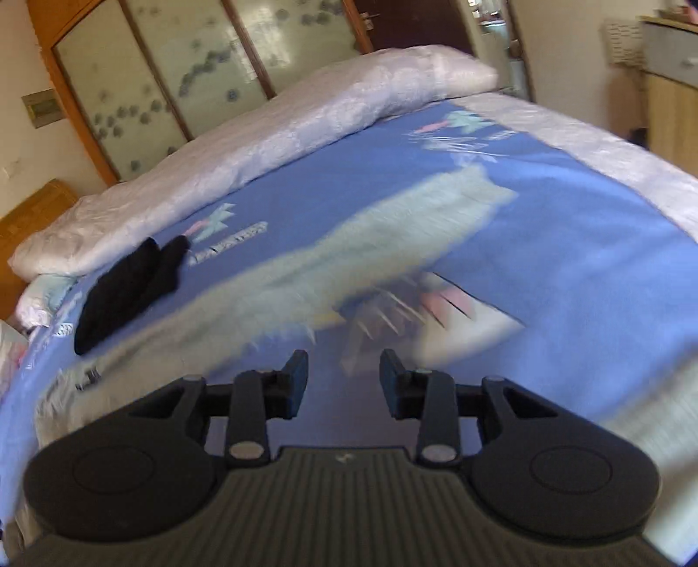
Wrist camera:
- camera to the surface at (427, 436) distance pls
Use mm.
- Roughly 63 mm.
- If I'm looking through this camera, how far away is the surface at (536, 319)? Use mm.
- Around 205 mm.
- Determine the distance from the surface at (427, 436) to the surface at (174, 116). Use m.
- Approximately 2.294 m.
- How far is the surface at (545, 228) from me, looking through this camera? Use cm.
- Approximately 26.5 cm.
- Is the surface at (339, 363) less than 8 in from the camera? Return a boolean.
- false
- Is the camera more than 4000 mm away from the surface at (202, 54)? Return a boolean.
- false
